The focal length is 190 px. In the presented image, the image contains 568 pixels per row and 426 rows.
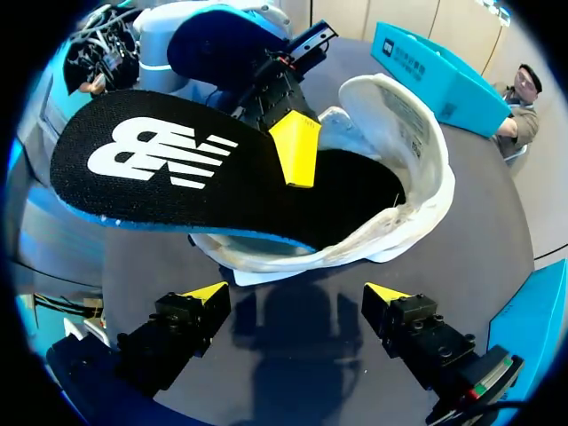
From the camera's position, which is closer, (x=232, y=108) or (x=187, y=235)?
(x=232, y=108)

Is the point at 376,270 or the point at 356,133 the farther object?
the point at 376,270

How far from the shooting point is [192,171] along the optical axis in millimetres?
57

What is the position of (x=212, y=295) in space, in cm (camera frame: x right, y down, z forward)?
(-4.4, 4.0, 8.4)

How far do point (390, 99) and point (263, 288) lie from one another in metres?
0.191

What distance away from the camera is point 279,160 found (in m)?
0.094

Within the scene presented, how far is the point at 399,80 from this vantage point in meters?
0.325

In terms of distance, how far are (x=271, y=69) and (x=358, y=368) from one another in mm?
283

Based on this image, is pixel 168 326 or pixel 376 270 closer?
pixel 168 326

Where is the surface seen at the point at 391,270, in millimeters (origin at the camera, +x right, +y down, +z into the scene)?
(107, 58, 185)

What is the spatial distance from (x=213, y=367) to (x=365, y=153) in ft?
0.896

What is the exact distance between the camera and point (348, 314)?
0.561 feet

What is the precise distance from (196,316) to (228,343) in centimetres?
13.7

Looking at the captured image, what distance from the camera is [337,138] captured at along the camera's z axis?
132 millimetres

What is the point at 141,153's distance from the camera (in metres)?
0.043

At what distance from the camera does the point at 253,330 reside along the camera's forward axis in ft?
0.544

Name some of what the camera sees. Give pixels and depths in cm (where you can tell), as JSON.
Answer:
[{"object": "shoe", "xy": [404, 160]}, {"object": "insole", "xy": [178, 169], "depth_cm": 5.3}]

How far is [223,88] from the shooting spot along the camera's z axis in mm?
123
